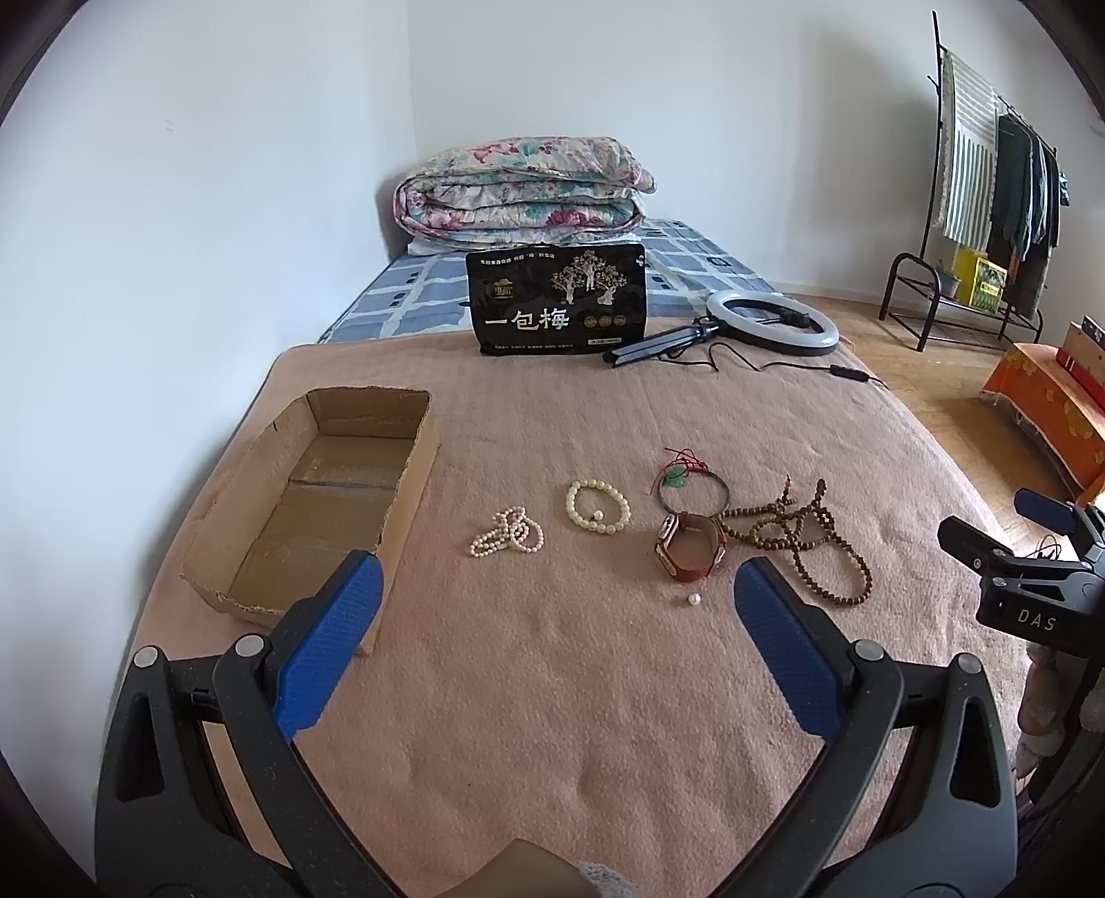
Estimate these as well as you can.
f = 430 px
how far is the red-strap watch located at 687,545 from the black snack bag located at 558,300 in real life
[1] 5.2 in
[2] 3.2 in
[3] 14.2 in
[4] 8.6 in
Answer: [3]
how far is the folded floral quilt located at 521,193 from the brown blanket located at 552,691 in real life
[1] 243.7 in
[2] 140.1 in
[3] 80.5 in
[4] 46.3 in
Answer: [4]
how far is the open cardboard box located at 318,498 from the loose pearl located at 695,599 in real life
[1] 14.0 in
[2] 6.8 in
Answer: [1]
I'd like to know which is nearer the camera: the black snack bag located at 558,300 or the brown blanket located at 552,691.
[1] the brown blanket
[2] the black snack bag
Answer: [1]
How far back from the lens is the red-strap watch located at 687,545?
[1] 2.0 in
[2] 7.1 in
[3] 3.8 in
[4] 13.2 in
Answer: [4]
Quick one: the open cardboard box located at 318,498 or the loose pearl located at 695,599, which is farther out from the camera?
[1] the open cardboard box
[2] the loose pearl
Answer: [1]
